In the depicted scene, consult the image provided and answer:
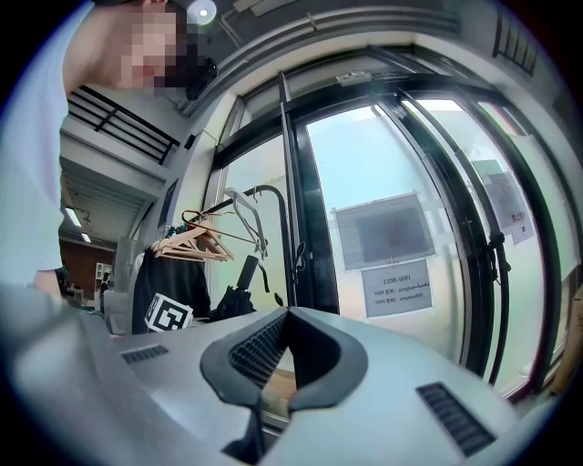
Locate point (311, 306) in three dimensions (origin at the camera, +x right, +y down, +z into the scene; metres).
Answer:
(0.091, 0.310, 0.561)

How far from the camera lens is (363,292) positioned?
20.91 inches

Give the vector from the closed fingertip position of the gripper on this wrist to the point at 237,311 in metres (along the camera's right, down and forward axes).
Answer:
(-0.110, 0.113, 0.160)

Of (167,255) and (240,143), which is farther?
(240,143)

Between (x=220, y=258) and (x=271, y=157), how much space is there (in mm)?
865

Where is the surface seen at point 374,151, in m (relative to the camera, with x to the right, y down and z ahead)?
(0.480, -0.483, 0.646)

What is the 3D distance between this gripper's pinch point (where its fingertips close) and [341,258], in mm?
561

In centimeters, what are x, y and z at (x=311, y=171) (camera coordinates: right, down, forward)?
(12.1, -39.0, 78.8)

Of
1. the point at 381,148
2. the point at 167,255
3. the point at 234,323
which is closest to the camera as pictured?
the point at 234,323

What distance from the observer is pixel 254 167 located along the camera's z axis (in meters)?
1.114

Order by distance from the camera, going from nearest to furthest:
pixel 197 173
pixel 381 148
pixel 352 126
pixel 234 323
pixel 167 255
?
pixel 234 323, pixel 167 255, pixel 381 148, pixel 352 126, pixel 197 173

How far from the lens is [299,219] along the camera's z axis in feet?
2.200

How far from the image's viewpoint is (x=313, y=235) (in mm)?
687

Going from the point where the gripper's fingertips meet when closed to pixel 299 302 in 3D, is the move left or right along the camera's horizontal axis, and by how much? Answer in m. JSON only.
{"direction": "right", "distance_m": 0.043}

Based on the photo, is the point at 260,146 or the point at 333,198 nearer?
the point at 333,198

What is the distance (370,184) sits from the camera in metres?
0.623

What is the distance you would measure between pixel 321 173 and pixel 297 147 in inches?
12.09

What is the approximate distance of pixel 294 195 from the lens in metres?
0.711

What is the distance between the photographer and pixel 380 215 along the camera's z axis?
571 mm

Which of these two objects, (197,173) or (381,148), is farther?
(197,173)

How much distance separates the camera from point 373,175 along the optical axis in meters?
0.624

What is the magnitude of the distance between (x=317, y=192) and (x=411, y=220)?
49.0 centimetres

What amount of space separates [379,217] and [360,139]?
1.734 feet

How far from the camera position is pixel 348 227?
24.73 inches

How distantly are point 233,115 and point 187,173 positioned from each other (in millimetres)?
1423

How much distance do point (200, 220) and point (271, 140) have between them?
3.265 feet

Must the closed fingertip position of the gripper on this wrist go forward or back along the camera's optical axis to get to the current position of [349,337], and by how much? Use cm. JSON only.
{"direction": "back", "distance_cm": 4.6}
